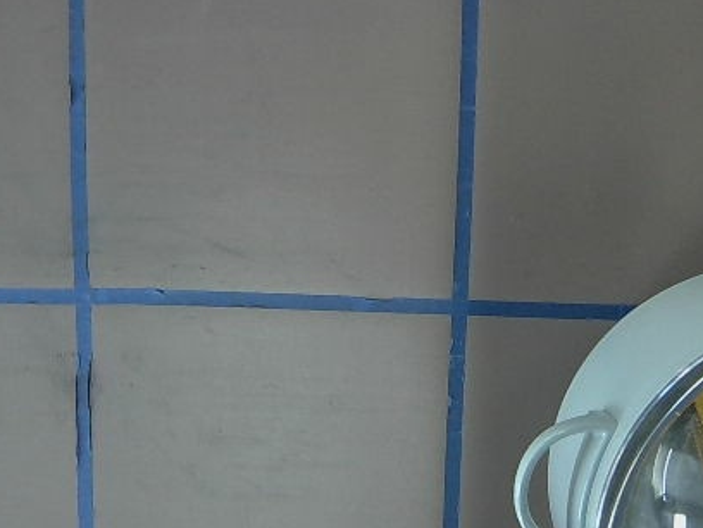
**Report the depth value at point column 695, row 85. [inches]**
18.2

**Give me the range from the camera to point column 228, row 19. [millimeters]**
484

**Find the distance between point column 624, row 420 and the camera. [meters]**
0.369

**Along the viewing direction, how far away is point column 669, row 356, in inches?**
14.6

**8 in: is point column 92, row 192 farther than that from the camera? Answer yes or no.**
yes

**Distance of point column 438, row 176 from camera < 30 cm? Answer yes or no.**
no

